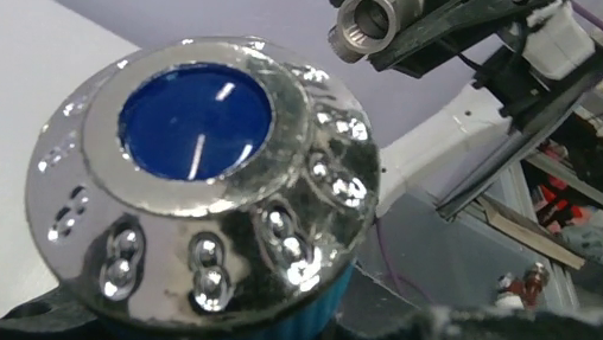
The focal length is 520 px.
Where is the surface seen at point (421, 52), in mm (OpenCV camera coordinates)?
(59, -59, 260)

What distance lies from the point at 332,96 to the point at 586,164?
5.171 ft

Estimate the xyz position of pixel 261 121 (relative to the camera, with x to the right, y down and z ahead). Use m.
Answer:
(-0.006, -0.007, 0.070)

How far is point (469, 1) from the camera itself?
0.762 ft

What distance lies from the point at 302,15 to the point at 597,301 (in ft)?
8.20

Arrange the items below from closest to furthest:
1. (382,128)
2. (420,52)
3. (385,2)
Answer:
(385,2), (420,52), (382,128)

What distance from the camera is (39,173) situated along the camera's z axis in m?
0.07

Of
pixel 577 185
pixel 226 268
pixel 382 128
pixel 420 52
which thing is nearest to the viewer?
pixel 226 268

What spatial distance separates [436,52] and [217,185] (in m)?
0.22

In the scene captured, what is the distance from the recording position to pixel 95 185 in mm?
63

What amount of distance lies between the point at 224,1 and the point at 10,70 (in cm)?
34.6

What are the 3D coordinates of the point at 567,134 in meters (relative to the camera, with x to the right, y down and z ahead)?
(0.715, -0.097, 1.445)

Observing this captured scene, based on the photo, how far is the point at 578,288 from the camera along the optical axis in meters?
2.69

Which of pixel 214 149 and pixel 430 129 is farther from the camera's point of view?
pixel 430 129

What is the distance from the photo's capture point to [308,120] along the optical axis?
0.07 metres

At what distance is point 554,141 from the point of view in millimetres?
1463

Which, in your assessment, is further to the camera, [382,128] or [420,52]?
[382,128]

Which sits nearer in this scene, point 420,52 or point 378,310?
point 378,310

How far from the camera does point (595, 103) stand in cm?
85.4

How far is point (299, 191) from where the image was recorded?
2.56 inches

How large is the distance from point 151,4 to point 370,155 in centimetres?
86.5

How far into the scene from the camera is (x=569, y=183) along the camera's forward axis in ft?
4.69
